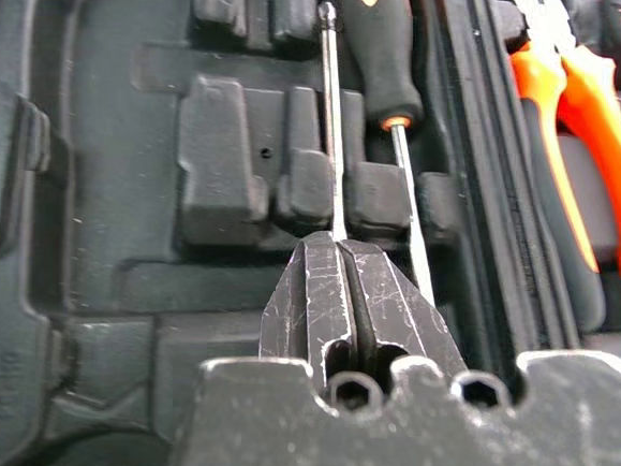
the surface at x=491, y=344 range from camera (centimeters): 11.5
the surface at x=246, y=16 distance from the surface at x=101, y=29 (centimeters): 4.8
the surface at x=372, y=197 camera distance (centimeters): 12.1
